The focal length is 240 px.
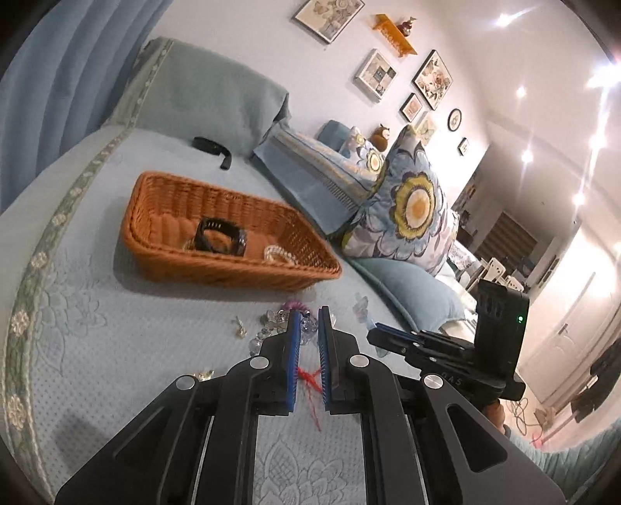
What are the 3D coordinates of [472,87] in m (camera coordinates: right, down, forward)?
(1.803, -1.882, 1.670)

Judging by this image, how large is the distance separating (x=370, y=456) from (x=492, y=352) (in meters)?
0.195

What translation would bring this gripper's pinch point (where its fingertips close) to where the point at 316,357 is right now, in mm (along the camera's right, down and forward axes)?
(8, 85, 134)

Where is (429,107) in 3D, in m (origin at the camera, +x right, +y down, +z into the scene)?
(1.103, -1.372, 1.676)

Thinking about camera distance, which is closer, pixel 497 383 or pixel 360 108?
pixel 497 383

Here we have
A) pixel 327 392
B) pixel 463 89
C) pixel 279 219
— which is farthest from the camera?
pixel 463 89

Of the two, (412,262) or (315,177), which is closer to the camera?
(412,262)

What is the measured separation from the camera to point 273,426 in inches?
6.60

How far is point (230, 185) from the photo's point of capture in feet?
1.989

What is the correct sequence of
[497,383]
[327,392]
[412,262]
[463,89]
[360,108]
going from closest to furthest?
[327,392] < [497,383] < [412,262] < [360,108] < [463,89]

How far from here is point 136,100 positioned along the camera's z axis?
0.637m

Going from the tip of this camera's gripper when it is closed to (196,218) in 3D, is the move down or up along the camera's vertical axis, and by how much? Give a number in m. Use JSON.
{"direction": "up", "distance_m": 0.095}

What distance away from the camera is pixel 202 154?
76.5 cm

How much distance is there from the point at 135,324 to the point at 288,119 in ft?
4.250

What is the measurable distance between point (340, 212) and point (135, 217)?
558 mm

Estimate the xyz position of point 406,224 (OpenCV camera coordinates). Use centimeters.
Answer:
(25.2, -8.4, 58.0)

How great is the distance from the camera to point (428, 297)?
0.544 m

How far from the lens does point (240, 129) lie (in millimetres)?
1001

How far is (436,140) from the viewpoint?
79.02 inches

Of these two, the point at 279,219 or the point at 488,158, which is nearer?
the point at 279,219

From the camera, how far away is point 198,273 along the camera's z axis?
0.774 feet

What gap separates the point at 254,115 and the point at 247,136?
118 mm

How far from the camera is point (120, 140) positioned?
50.7cm

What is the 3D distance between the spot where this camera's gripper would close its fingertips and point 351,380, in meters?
0.058

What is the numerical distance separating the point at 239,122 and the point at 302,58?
58.8 cm

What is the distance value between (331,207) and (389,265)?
0.806 feet

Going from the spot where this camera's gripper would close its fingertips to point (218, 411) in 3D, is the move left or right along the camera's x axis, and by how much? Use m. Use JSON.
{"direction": "left", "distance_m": 0.026}
